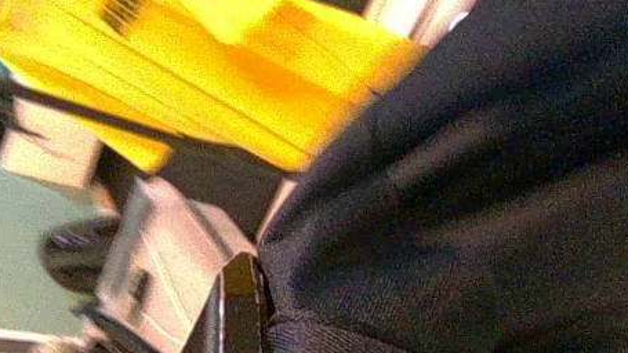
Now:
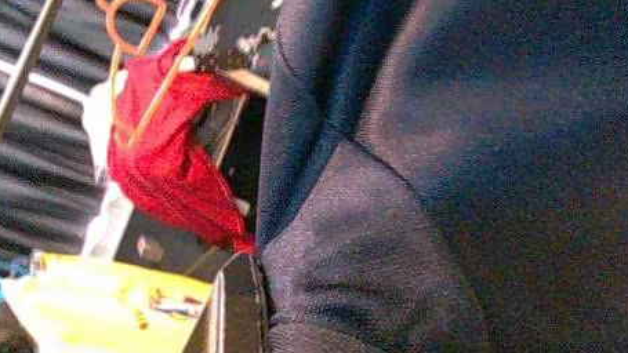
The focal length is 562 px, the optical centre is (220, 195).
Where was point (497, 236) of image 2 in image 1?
moved
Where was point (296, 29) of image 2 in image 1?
moved
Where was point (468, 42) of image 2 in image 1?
moved
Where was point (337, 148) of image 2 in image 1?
moved
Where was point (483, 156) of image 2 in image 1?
moved
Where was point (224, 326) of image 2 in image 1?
on the gripper
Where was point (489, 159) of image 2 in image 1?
moved
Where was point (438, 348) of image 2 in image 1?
on the gripper
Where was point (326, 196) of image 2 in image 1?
moved
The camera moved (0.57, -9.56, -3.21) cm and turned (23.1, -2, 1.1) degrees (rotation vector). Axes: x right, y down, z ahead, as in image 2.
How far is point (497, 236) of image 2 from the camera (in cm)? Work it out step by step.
Match in image 1: it moved, so can't triangulate
Estimated depth ≈ 8.4 cm
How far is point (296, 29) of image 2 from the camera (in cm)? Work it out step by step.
Match in image 1: it moved, so can't triangulate
Estimated depth ≈ 9.6 cm
